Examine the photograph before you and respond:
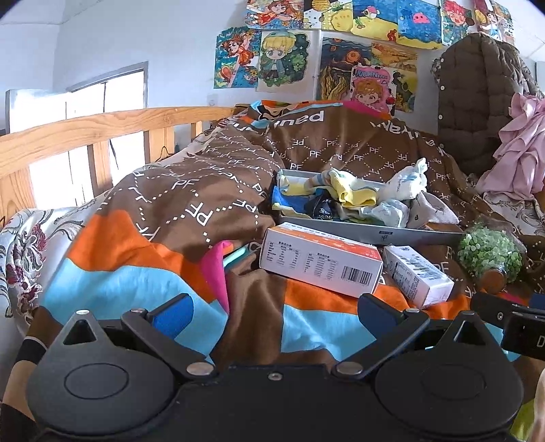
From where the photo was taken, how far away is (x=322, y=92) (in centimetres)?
114.9

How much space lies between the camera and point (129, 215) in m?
0.249

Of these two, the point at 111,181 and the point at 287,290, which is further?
the point at 111,181

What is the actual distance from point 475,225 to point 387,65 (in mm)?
1093

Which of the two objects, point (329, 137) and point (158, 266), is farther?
point (329, 137)

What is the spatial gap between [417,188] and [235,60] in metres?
1.214

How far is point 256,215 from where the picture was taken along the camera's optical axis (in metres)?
0.343

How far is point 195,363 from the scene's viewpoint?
0.202 feet

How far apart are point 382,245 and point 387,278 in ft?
0.310

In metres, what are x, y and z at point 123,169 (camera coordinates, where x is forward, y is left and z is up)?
(1.554, 1.094, 0.471)

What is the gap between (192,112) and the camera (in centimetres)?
71.1

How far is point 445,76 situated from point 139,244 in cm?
123.2

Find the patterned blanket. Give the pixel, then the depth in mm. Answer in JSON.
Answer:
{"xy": [136, 265], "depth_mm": 192}

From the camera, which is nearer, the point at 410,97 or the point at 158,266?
the point at 158,266

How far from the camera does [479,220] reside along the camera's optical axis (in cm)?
37.8

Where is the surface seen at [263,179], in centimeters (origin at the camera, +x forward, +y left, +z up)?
(47.3, 2.3, 10.4)

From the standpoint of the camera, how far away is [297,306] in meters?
0.236

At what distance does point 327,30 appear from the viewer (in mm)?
984
